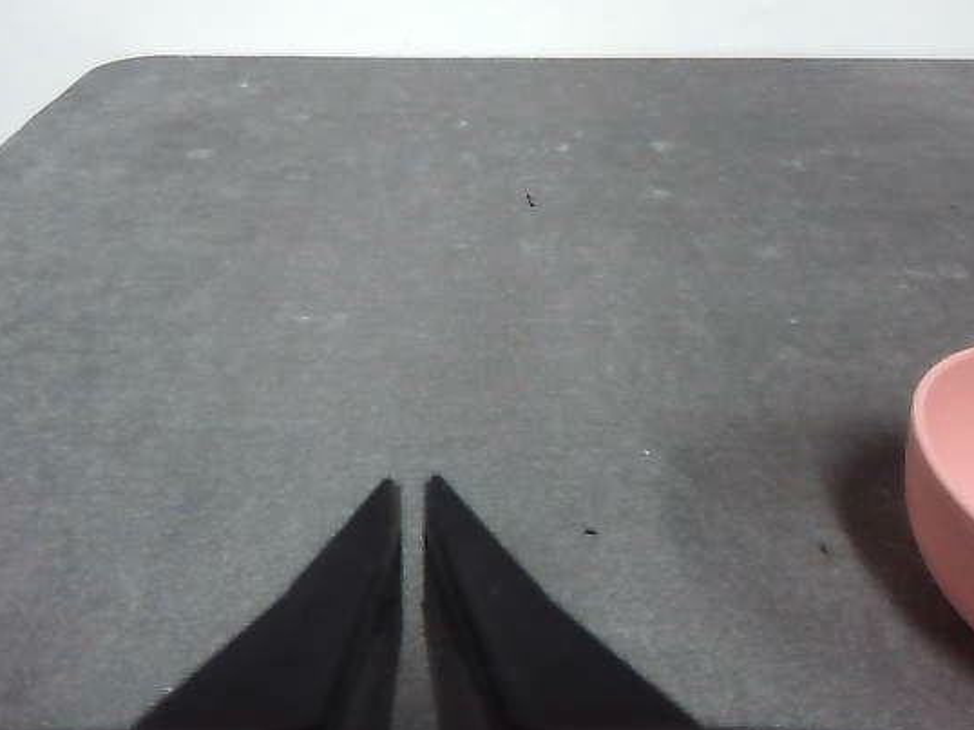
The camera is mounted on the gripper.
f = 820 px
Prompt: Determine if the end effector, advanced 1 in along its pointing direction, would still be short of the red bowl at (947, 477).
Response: yes

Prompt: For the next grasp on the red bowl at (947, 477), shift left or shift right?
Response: The red bowl at (947, 477)? right.

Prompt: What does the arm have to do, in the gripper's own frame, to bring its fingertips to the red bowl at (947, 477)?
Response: Move the gripper 5.3 in to the right, 1.7 in down and 3.0 in forward.

